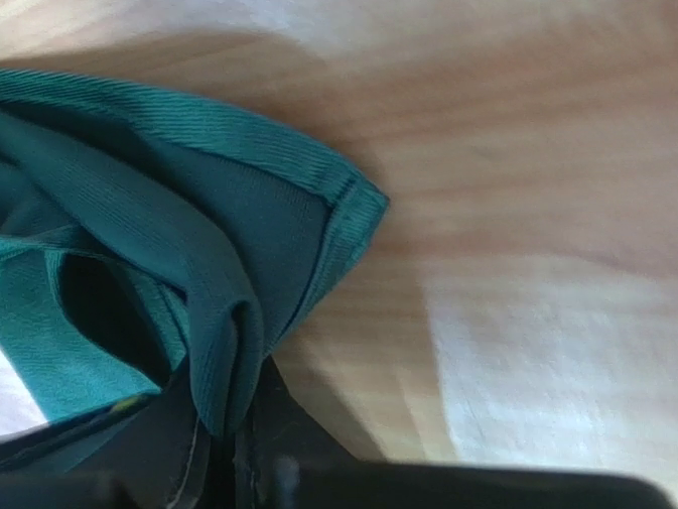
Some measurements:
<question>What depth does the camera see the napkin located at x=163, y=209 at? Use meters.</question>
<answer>About 0.122m.</answer>
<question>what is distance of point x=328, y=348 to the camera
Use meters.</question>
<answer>It's roughly 0.151m from the lens.</answer>
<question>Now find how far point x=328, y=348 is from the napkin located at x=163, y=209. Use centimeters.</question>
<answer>Around 5.2cm, point to point.</answer>
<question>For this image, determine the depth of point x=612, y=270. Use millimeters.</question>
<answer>Close to 108mm.</answer>
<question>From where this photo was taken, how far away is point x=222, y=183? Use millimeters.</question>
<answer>That's 124mm.</answer>
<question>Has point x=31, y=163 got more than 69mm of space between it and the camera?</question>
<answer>yes</answer>
